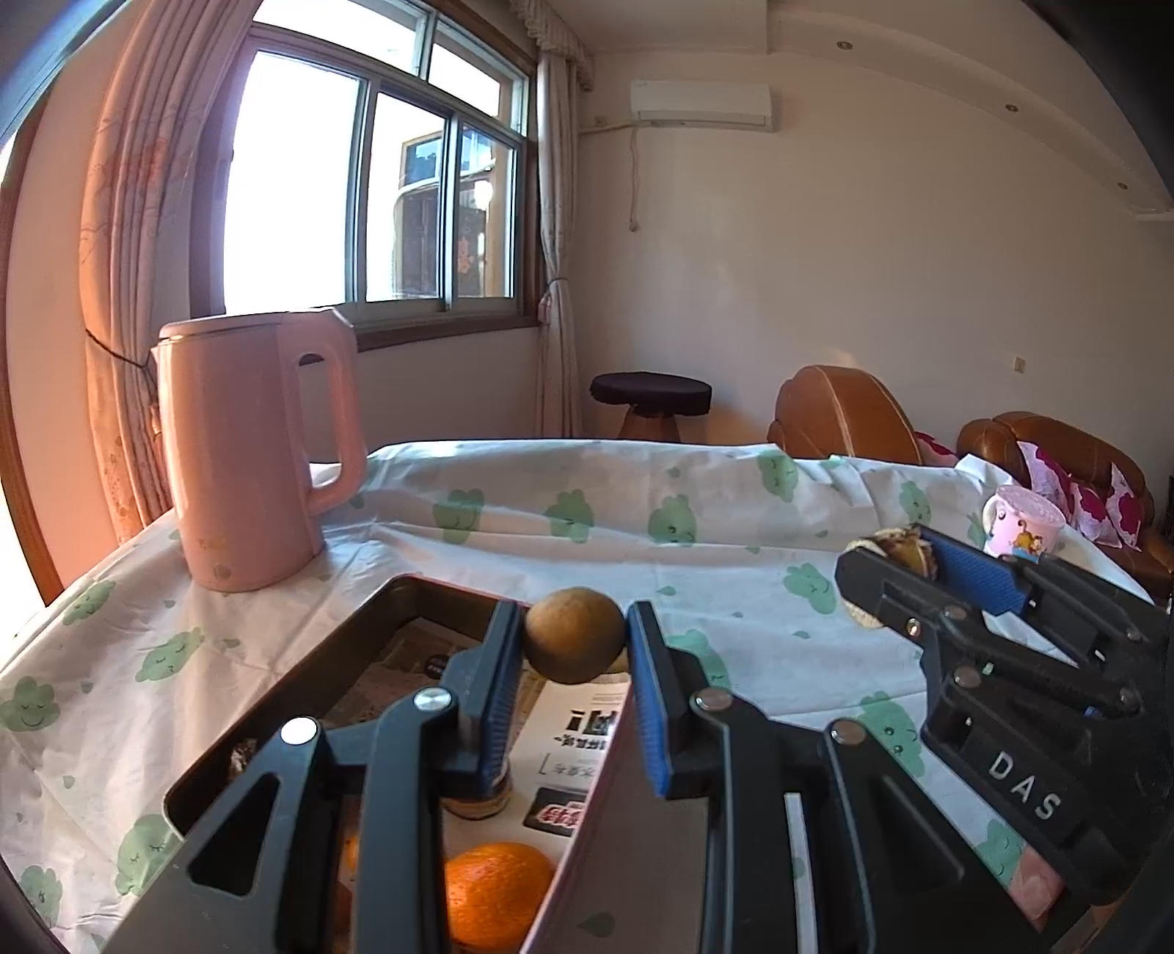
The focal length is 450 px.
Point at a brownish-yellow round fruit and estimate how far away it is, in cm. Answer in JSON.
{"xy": [577, 634], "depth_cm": 10.4}
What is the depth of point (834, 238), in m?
1.803
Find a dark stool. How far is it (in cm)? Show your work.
Location: (654, 398)
Opposite edges: (602, 403), (709, 410)
Size in pixels = √((709 - 602)² + (410 - 403)²) = 107 px
Real size ≈ 51.0 cm
Depth = focal length · real size / size in pixels = 450 · 51.0 / 107 = 214.5 cm
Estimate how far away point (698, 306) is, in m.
2.223
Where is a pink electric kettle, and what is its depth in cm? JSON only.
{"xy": [246, 498], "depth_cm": 27.6}
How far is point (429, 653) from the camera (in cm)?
24.5
